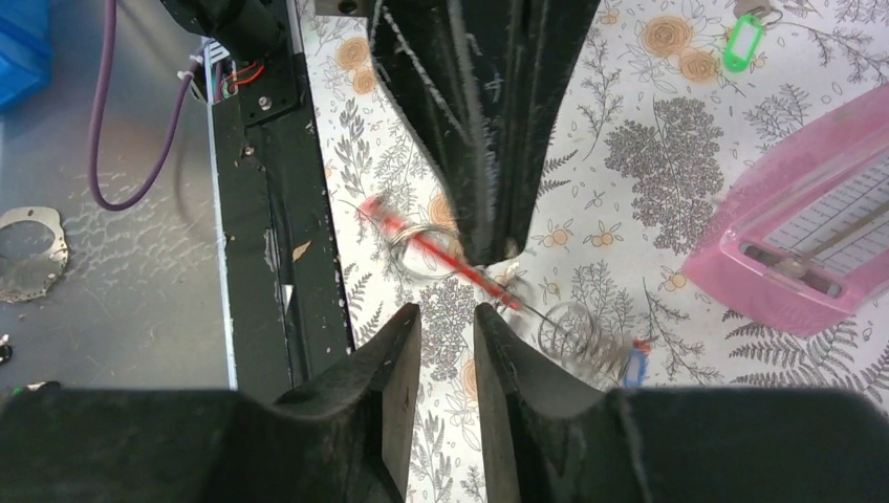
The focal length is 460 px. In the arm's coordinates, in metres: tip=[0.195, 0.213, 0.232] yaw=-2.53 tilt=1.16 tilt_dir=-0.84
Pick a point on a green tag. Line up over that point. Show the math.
Green tag: at (749, 28)
Where the gripper would land: (529, 352)
Offset right in the picture ≈ 0.194 m
Offset up in the picture ≈ 0.255 m
Picture right, in the arm's axes = (cos(yaw), sin(yaw)) = (cos(-2.53), sin(-2.53)) = (-0.819, -0.574)
Picture up, in the arm's axes = (-sin(yaw), cos(yaw)) = (0.574, -0.819)
Move = offset right · picture right + offset up · picture up = 0.194 · (-0.819, -0.574) + 0.255 · (0.574, -0.819) = (-0.013, -0.320) m
New position = tip + move = (0.195, 0.213) + (-0.013, -0.320) = (0.182, -0.107) m
Length of the move = √((-0.013)² + (-0.320)²) = 0.320 m
Already lined up (within 0.02 m)? 0.320 ≥ 0.02, so no
